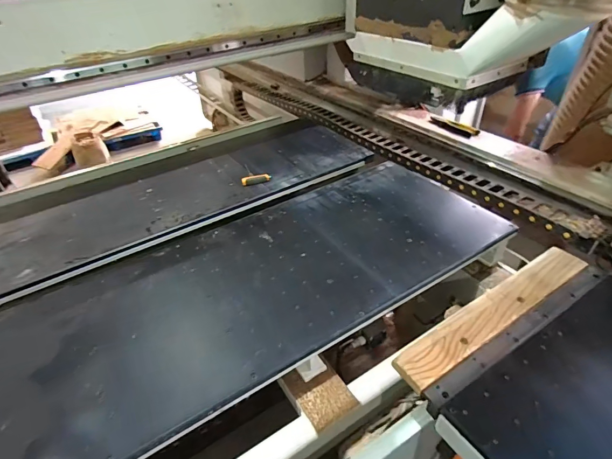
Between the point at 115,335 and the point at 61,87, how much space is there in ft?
2.24

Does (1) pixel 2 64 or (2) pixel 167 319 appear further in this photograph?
(1) pixel 2 64

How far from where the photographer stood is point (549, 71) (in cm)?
153.1

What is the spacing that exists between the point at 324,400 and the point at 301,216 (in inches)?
17.41

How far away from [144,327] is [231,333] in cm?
17.6

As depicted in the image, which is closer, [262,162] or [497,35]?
[497,35]

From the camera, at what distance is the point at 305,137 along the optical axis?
1395 mm

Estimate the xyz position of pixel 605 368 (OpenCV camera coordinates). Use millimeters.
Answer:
(489, 228, 620)

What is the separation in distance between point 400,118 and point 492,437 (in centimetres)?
122.5

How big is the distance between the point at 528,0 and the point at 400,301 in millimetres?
650

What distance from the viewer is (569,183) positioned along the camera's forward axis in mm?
1077

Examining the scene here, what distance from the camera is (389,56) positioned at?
1055 mm

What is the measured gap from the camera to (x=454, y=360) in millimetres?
639

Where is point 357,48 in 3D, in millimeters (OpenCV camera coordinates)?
(157, -560, 1138)

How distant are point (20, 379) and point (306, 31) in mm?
1215

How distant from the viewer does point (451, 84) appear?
935mm

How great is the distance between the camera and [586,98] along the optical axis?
3.706ft

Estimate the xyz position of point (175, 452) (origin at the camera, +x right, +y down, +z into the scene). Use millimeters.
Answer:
(-419, 714, 1155)

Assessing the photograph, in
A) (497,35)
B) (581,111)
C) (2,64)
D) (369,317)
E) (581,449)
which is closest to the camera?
(581,449)

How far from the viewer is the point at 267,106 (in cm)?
278.6

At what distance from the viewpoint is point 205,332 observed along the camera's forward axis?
27.45 inches

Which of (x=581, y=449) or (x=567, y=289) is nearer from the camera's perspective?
(x=581, y=449)

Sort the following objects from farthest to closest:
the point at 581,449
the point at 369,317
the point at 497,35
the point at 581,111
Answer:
1. the point at 581,111
2. the point at 497,35
3. the point at 369,317
4. the point at 581,449
